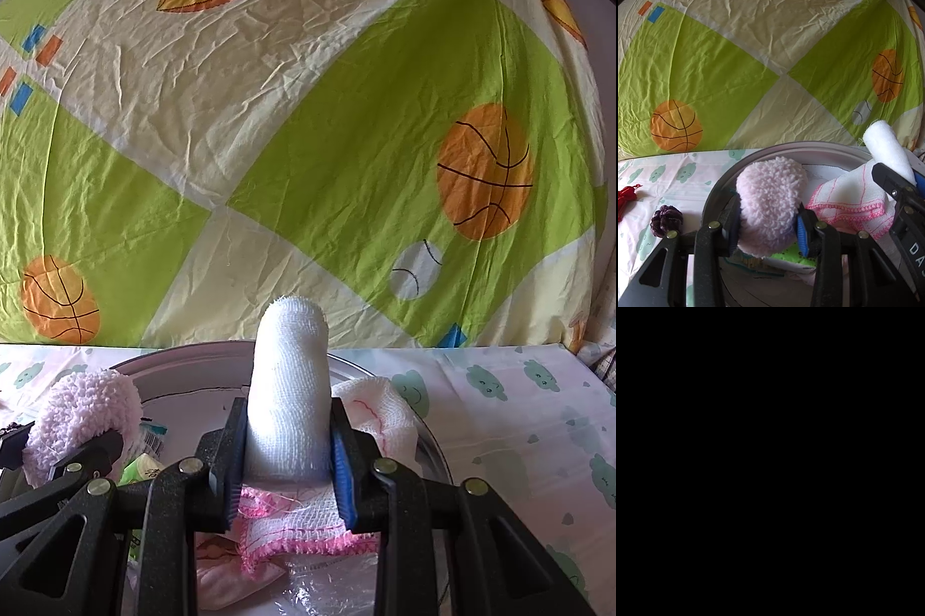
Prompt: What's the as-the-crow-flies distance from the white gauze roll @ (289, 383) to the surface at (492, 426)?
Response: 23.4 cm.

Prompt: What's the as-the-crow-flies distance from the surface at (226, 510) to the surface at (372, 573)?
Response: 10.9 cm.

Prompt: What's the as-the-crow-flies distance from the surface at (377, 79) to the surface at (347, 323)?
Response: 27.5 cm.

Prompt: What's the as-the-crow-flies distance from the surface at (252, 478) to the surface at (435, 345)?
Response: 33.6 cm.

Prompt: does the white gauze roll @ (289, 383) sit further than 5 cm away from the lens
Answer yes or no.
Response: Yes.

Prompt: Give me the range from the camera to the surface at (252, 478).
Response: 8.4 cm.

